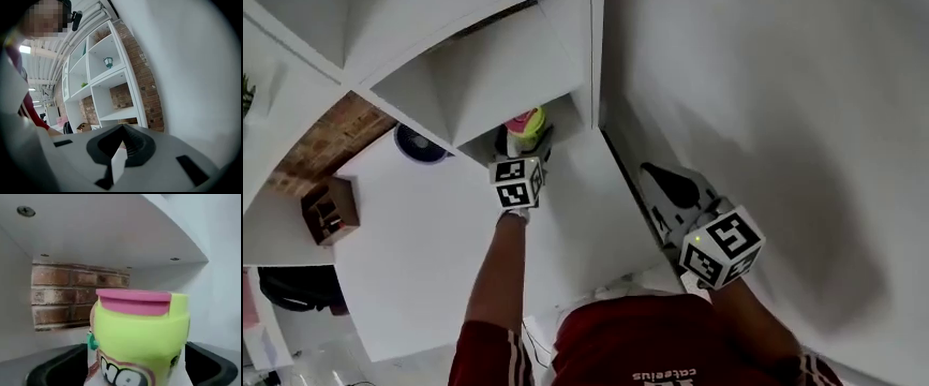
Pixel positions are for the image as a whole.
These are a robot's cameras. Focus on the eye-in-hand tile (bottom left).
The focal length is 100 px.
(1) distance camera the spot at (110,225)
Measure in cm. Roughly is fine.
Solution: Roughly 8 centimetres from the viewpoint.
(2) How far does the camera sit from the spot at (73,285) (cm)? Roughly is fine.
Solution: Maybe 33 centimetres.
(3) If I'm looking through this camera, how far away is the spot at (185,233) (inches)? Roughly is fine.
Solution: I'd estimate 3 inches.
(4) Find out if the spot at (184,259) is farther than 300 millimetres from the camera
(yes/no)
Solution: no
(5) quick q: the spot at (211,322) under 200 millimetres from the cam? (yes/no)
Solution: yes
